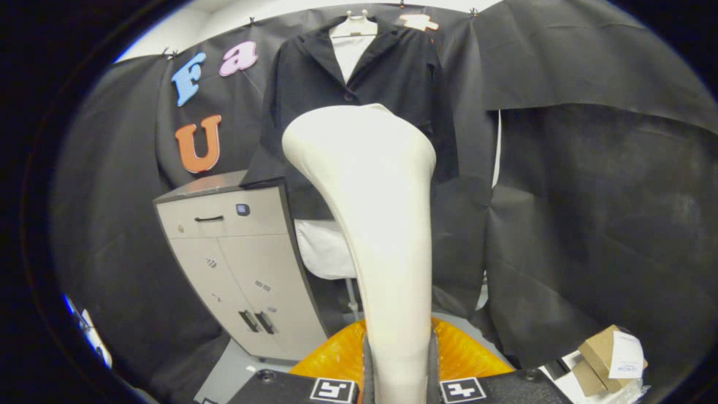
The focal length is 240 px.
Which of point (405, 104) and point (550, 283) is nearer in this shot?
point (405, 104)

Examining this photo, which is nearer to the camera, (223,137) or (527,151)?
(527,151)

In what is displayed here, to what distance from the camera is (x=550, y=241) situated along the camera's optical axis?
0.67 m

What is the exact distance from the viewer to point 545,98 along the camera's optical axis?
499mm

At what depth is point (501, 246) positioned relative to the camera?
98.9 cm

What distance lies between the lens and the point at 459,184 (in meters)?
1.08

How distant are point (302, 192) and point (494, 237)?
0.99 meters

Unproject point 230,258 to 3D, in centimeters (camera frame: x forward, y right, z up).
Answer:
(65.5, -42.4, -18.8)

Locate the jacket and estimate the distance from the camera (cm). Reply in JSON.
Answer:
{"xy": [397, 75], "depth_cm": 50.2}

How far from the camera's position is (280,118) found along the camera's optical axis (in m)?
0.53

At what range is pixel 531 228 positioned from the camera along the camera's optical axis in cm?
78.4

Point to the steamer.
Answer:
(375, 236)

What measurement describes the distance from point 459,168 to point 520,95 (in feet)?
1.77

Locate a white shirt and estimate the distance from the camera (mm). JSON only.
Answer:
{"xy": [350, 53], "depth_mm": 495}

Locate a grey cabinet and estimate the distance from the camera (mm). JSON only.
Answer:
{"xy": [244, 265], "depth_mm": 663}

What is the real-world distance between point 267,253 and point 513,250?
1.02 m

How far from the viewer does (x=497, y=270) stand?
1019 millimetres

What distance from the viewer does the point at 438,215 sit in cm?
112.8

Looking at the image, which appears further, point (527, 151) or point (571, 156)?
point (527, 151)

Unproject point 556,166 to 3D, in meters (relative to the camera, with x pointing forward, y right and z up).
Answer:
(0.613, 0.691, 0.172)

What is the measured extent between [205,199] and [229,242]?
6.58 inches
